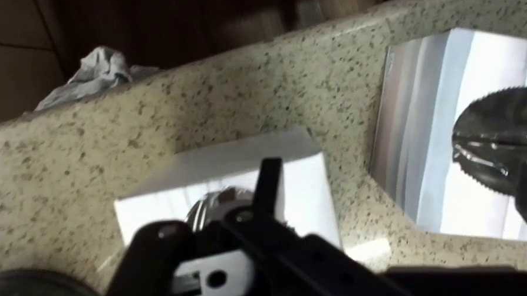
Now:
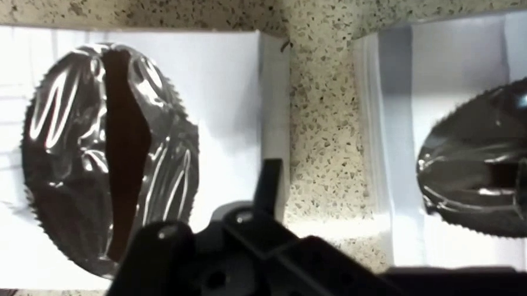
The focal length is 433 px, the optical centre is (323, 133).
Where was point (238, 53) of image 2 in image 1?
[311, 173]
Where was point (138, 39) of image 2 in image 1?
[240, 177]
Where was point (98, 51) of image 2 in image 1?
[216, 193]
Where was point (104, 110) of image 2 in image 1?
hidden
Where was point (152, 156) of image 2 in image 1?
hidden
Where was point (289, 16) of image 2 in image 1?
[302, 110]
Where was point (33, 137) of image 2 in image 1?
hidden
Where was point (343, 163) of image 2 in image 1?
[368, 213]
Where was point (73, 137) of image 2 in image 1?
hidden
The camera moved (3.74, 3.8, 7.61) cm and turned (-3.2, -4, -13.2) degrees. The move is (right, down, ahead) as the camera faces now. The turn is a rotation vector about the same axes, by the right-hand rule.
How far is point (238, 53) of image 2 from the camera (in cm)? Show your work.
Same point in image 1: (311, 173)
Lens distortion: small
Corrected for the turn = (311, 173) rotated by (3.2, 4, 13.2) degrees = (335, 149)
Parallax in x = 335 - 238 = 97 px
Pixels from centre = 335 - 323 = 12 px
Depth = (focal length · move right - pixels from centre · move ahead) / parallax = (433 · 3.74 - 12 · 7.61) / 97 = (1619.42 - 91.32) / 97 = 1528.1 / 97 = 15.8 cm
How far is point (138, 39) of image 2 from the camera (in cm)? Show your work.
Same point in image 1: (240, 177)
Lens distortion: small
Corrected for the turn = (240, 177) rotated by (3.2, 4, 13.2) degrees = (266, 136)
Parallax in x = 266 - 138 = 128 px
Pixels from centre = 266 - 323 = -57 px
Depth = (focal length · move right - pixels from centre · move ahead) / parallax = (433 · 3.74 - (-57) · 7.61) / 128 = (1619.42 - (-433.77)) / 128 = 2053.19 / 128 = 16.0 cm
